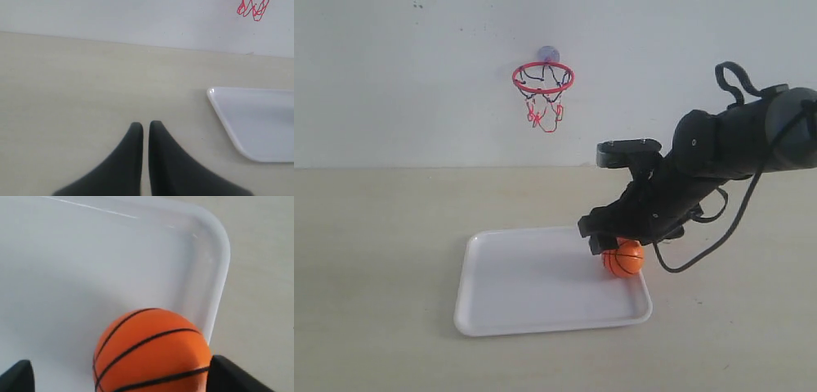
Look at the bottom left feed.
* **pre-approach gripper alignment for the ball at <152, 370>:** Right 0.5 in / up 0.1 in
